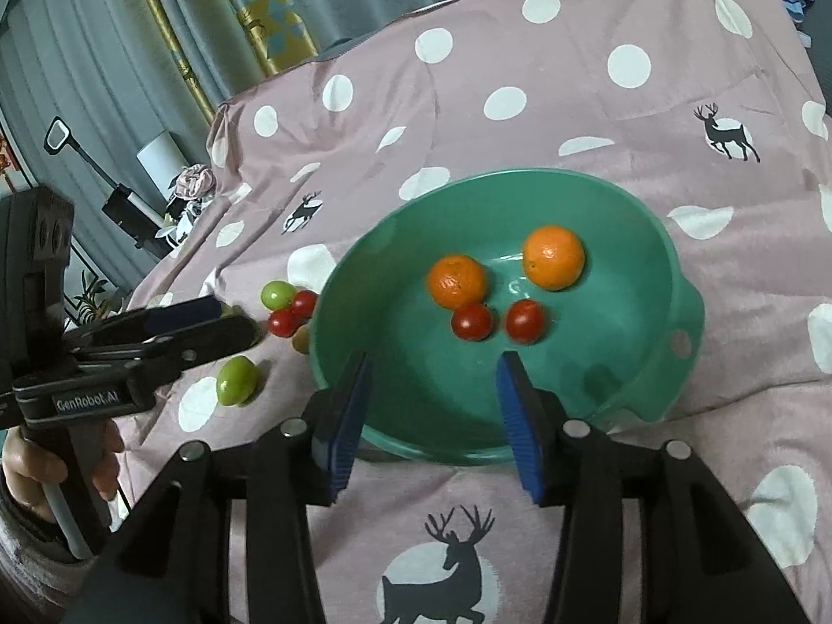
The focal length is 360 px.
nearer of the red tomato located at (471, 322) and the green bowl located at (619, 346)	the green bowl
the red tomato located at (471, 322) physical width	3 cm
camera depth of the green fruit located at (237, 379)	27 cm
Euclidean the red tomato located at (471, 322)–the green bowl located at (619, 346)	10 cm
